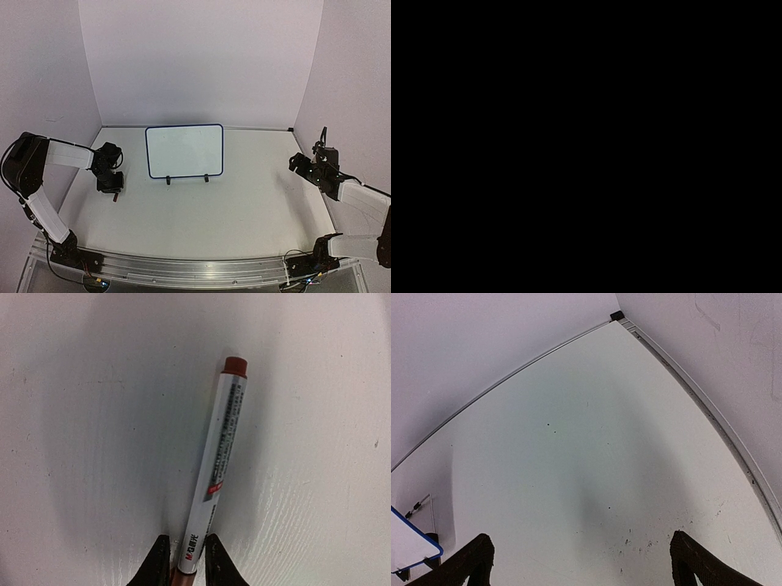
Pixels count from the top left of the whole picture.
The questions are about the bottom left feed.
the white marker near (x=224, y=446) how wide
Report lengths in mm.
10 mm.
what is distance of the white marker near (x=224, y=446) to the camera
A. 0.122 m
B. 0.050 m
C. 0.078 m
C
